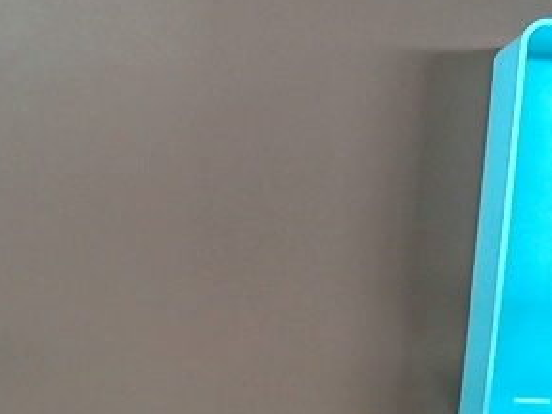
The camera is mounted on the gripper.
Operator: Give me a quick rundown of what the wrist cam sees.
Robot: Mostly a plain brownish-grey surface with nothing on it. A bright blue, raised-edge container with a rounded corner is partly in view along the right side, with a soft shadow next to it.
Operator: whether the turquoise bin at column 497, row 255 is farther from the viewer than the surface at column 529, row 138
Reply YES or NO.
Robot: NO
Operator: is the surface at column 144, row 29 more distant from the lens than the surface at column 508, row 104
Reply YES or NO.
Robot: YES
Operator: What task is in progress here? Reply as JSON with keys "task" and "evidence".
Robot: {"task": "unclear", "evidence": "no object being handled is visible in this frame"}
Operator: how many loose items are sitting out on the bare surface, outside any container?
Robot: None visible
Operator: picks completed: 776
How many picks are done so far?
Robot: 776 picks
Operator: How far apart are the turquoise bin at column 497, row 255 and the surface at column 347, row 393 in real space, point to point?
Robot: 183 millimeters
